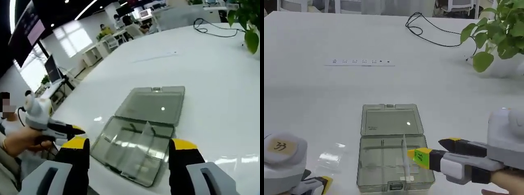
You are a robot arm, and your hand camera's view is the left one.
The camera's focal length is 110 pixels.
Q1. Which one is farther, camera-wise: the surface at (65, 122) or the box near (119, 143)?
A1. The surface at (65, 122).

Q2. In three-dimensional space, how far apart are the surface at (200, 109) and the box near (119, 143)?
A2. 21.6cm.

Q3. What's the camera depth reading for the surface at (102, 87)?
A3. 54.6cm.

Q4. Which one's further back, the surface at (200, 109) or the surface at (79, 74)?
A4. The surface at (79, 74).

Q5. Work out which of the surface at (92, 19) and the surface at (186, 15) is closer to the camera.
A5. The surface at (186, 15).

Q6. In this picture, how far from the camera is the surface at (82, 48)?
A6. 462.1cm.

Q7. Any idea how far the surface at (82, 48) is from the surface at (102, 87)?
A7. 520.7cm.

